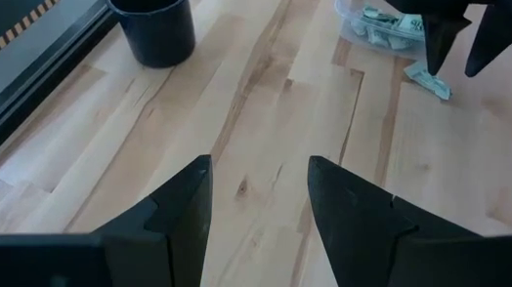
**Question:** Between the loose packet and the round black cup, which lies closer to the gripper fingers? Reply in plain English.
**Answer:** When the loose packet and the round black cup are compared by distance to the fingertips, the closer is the round black cup.

